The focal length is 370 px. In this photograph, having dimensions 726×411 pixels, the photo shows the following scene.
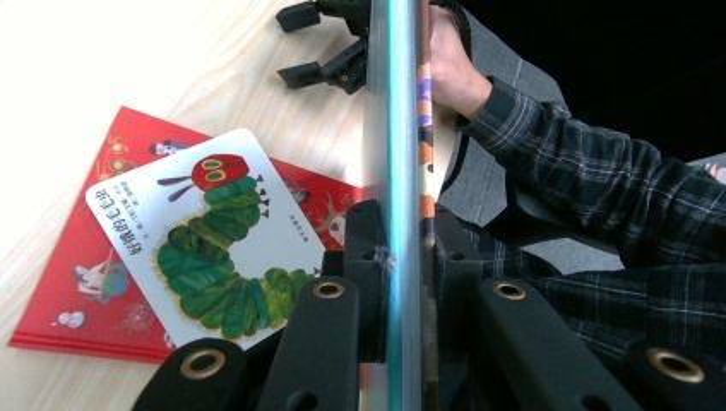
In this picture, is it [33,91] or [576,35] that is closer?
[33,91]

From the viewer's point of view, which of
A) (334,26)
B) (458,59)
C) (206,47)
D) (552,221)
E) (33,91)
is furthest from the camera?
(552,221)

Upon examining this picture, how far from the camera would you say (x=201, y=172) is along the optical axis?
0.938 ft

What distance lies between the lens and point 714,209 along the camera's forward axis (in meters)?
0.37

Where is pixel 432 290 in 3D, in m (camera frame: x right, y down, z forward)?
(0.014, 0.017, 0.077)

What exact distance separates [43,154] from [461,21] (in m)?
0.40

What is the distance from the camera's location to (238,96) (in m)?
0.34

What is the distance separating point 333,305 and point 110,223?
251 mm

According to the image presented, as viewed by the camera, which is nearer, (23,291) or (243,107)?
(23,291)

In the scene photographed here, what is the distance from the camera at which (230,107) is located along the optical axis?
335mm

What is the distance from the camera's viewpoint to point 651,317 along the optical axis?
349 mm

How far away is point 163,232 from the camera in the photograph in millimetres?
262

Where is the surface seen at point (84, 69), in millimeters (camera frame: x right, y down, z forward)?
(-218, -107, 289)

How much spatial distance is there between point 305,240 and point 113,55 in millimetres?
218

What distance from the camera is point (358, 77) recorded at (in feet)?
1.11

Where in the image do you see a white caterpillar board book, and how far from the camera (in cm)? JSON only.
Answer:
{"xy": [214, 249], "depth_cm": 27.3}

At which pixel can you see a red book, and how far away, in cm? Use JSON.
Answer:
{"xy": [67, 290], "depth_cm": 24.0}

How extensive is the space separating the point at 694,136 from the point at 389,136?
127.1 cm

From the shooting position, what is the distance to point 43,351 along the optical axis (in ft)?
0.77
